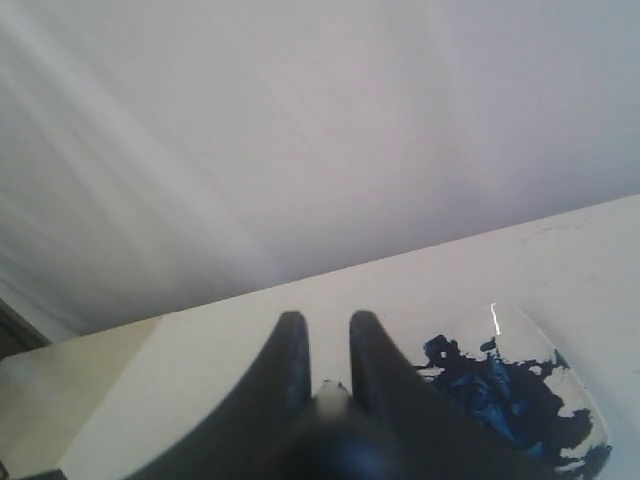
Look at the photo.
viewer distance to pixel (539, 302): 23.1 inches.
shallower of pixel (536, 145) and pixel (106, 195): Pixel (536, 145).
nearer of pixel (295, 273) and pixel (457, 261): Pixel (457, 261).
